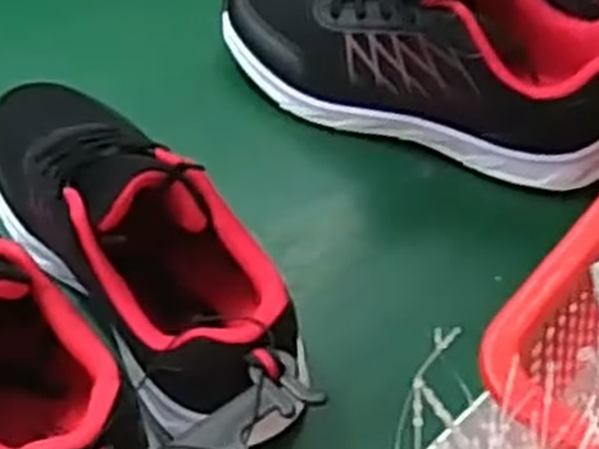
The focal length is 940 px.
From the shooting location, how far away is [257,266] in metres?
0.446

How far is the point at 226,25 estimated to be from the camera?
24.25 inches

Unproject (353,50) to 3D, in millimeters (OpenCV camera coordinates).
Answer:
(29, -101, 572)

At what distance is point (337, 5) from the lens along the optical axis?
22.70 inches

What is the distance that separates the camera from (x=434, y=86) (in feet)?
1.847

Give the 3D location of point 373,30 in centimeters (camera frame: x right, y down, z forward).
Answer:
(4.0, -11.1, 56.5)

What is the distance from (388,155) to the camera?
0.604m

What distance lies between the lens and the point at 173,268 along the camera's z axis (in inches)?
18.35

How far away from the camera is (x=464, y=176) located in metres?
0.584

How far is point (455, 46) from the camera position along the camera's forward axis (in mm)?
543

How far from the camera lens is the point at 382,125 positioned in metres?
0.590
